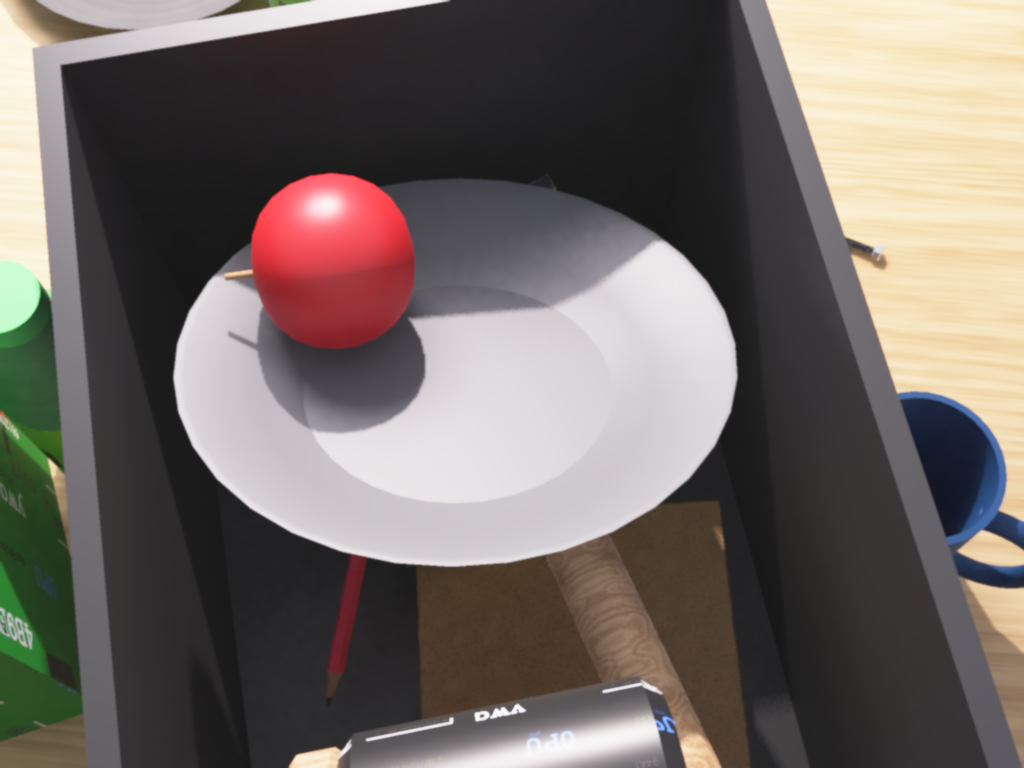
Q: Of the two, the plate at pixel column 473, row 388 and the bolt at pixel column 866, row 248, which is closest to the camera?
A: The plate.
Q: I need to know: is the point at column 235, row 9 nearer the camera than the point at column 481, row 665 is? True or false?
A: False.
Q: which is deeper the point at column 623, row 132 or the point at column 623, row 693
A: The point at column 623, row 132.
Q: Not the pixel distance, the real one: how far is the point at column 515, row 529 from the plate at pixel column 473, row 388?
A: 0.077 m.
